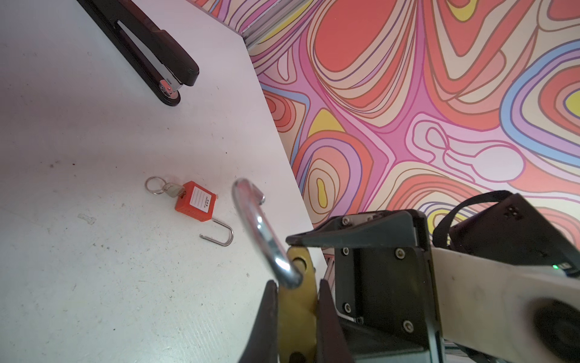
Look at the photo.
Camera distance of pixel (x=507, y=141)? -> 46.9 cm
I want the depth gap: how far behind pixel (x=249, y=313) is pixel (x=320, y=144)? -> 31.4 cm
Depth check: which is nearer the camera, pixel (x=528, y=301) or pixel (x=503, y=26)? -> Pixel (x=528, y=301)
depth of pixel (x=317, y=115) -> 63.0 cm
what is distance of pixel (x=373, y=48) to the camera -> 53.9 cm
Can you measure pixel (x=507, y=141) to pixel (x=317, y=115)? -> 46.1 cm
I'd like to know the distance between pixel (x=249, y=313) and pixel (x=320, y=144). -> 46.6 cm
